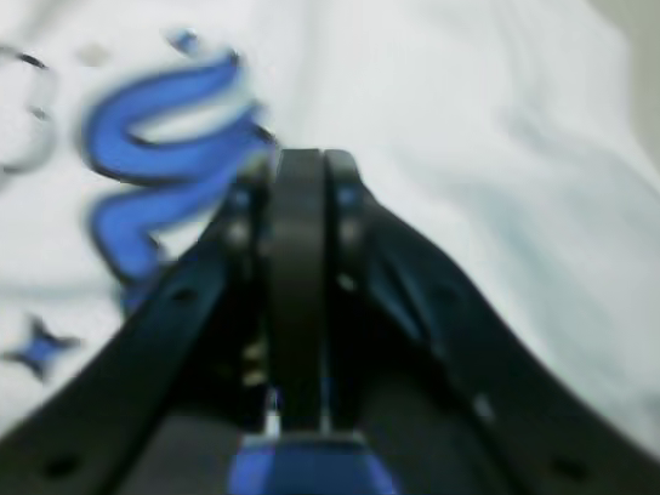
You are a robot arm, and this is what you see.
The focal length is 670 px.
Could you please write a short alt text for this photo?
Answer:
A blurry close-up of a dark robotic gripper over white cloth printed with blue designs.
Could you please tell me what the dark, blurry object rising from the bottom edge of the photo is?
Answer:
It appears to be the gripper that the camera is mounted on.
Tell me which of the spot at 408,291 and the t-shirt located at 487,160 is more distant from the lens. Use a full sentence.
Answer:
Of the spot at 408,291 and the t-shirt located at 487,160, the one sitting further away is the t-shirt located at 487,160.
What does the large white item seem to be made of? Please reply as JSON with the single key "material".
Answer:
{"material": "fabric"}
